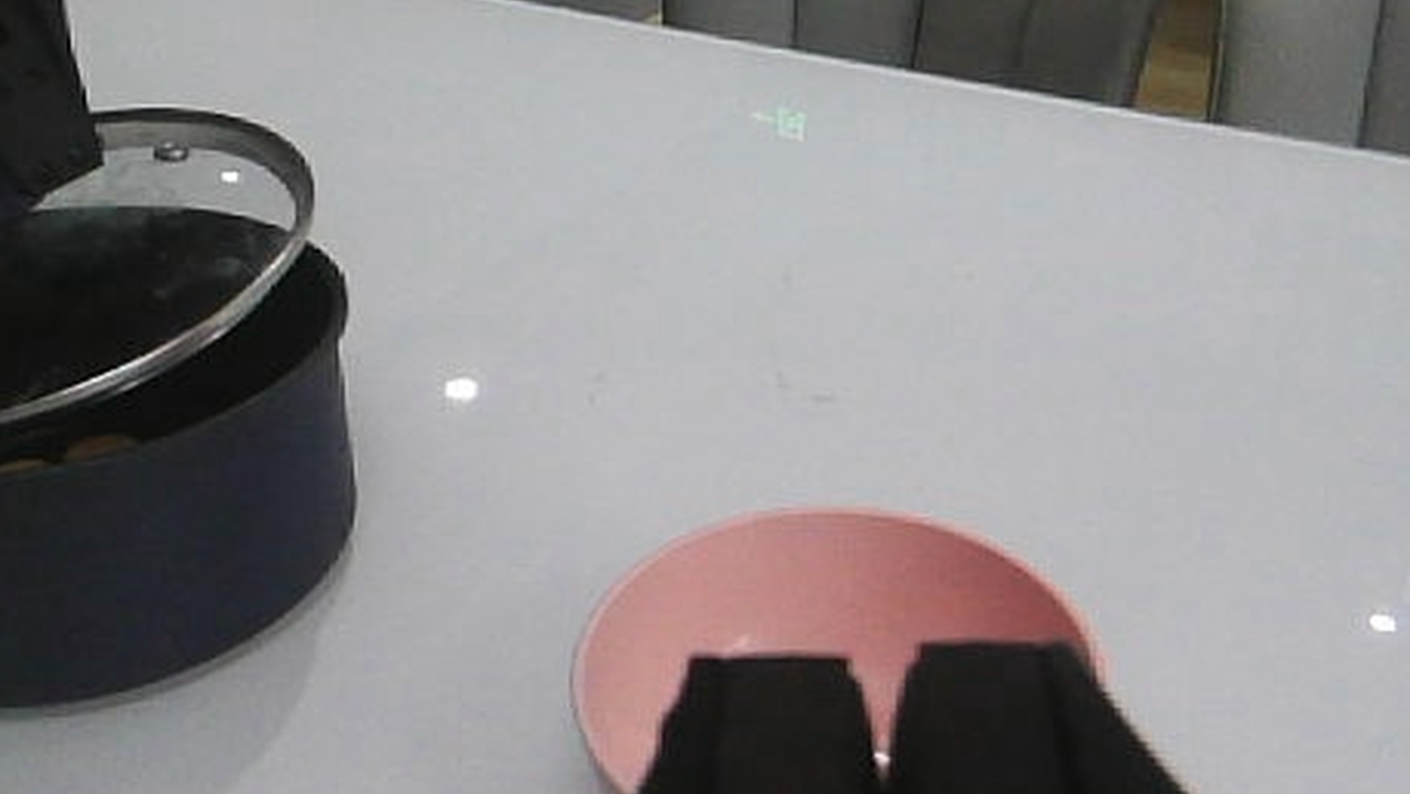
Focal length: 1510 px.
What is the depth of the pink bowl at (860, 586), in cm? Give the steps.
True size ≈ 13.1 cm
Opposite edges: (573, 675), (1053, 594)
Size in pixels = √((1053 − 573)² + (675 − 594)²) = 487 px
Distance = focal length × true size ÷ size in pixels = 1510 × 13.1 ÷ 487 = 40.6 cm
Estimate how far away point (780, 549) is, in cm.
44.0
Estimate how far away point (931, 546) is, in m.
0.439
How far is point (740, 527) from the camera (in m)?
0.440
